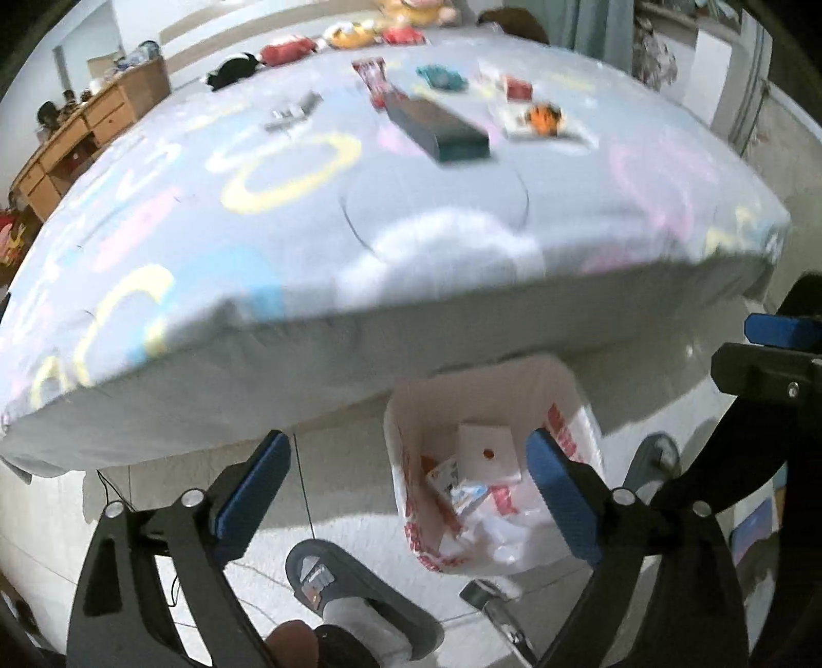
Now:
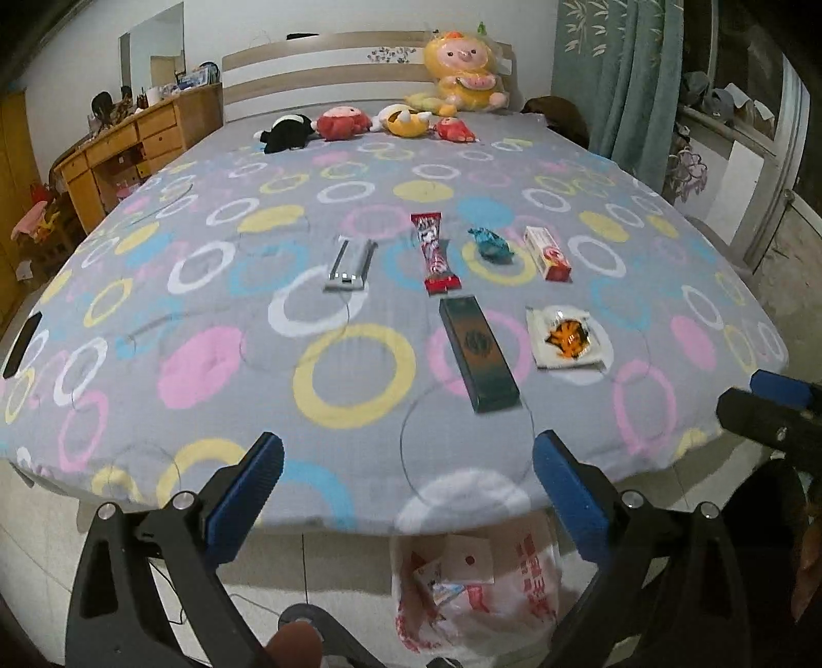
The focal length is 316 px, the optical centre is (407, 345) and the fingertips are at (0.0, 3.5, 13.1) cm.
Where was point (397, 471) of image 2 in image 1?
[337, 226]
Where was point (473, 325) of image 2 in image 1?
[426, 106]
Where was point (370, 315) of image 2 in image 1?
[312, 131]
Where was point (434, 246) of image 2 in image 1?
[378, 76]
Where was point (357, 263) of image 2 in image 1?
[298, 103]
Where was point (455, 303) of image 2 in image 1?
[403, 99]
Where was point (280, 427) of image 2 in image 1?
[206, 234]
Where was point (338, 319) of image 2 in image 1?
[277, 144]
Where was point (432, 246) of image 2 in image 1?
[375, 77]
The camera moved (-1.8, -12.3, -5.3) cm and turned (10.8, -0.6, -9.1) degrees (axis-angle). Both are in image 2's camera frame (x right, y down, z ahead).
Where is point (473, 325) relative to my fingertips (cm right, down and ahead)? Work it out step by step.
Same point in image 1: (426, 106)
Lens distortion: too large to triangulate
Estimated depth ~ 27.5 cm
Right of the camera ~ 5.9 cm
Down from the camera ~ -1.8 cm
Offset = (right, down, depth) - fingertips = (5.9, -1.8, 27.5) - (0.0, 3.5, 13.1) = (5.9, -5.3, 14.4) cm
Is that point where the fingertips would close? no
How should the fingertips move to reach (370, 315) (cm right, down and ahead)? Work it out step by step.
Same point in image 1: (312, 131)
Lens distortion: too large to triangulate
Estimated depth ~ 30.6 cm
Right of the camera = (x - centre x) * depth / focal length = (370 - 407) * 30.6 / 316 = -3.6 cm
Down from the camera = (y - centre y) * depth / focal length = (315 - 345) * 30.6 / 316 = -2.9 cm
Offset = (right, down, depth) - fingertips = (-3.6, -2.9, 30.6) - (0.0, 3.5, 13.1) = (-3.6, -6.4, 17.5) cm
Is that point where the fingertips would close? no
